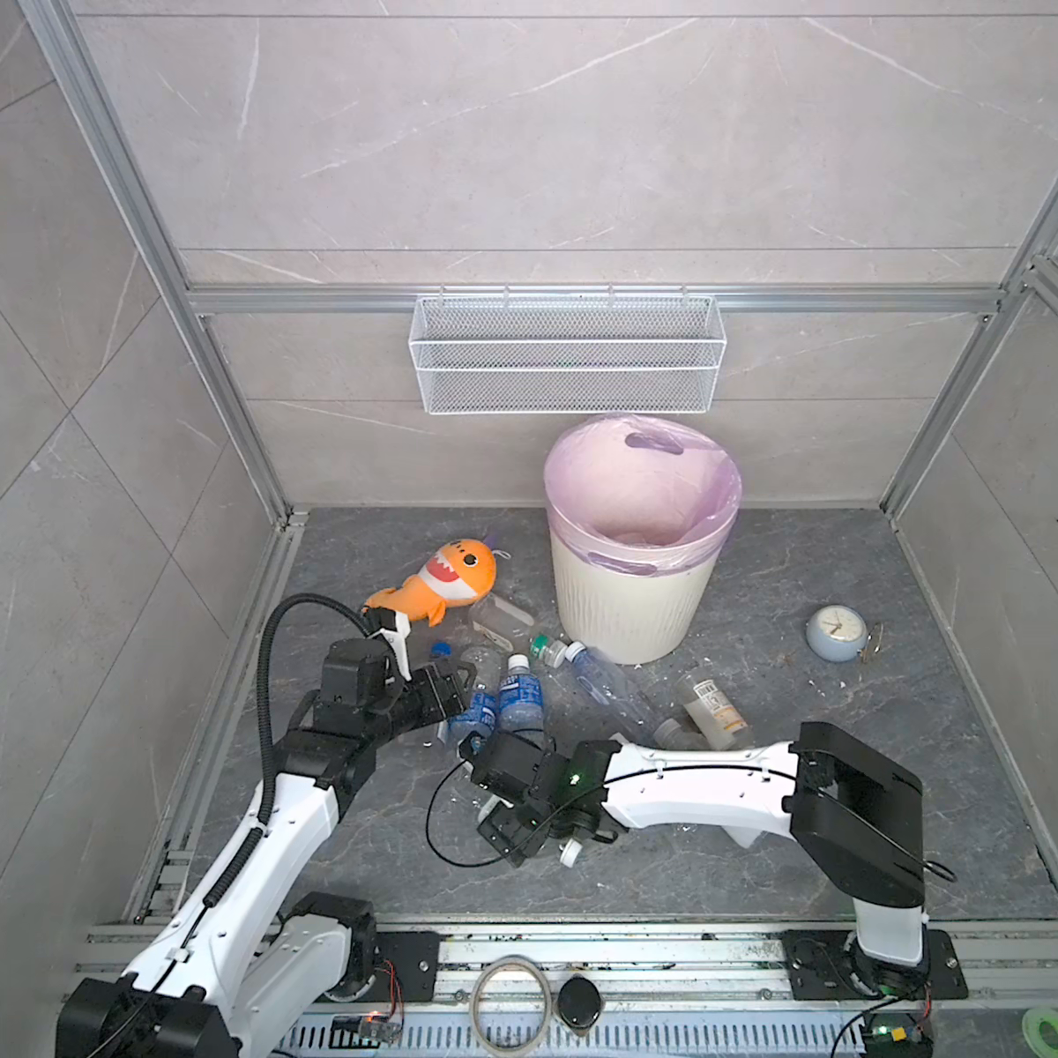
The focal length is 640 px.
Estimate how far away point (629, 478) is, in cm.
98.6
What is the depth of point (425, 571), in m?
1.036
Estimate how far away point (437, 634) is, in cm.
104.3
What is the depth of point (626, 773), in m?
0.583
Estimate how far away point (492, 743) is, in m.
0.670
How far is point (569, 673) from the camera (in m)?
1.001
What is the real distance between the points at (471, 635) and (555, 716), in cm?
19.6
